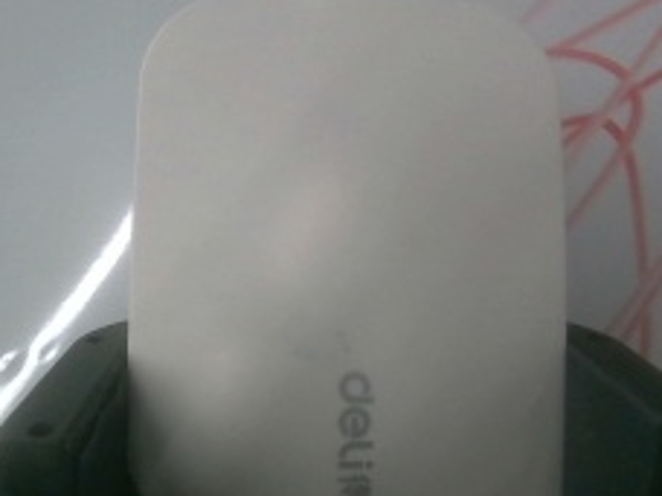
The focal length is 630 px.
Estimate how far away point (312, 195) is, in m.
0.078
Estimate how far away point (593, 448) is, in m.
0.074
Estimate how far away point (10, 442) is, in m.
0.063
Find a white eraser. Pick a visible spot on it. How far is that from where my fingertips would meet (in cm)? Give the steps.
Where the fingertips would meet: at (332, 367), depth ~ 11.4 cm
White eraser: at (349, 306), depth ~ 7.7 cm
Forward = object depth - fingertip depth = 7.7 - 11.4 = -3.7 cm
Right of the fingertips ~ -0.1 cm
Down from the fingertips ~ -1.0 cm
Distance = sqrt(forward**2 + right**2 + down**2) = sqrt((-3.7)**2 + (-0.1)**2 + (-1.0)**2) = 3.8 cm
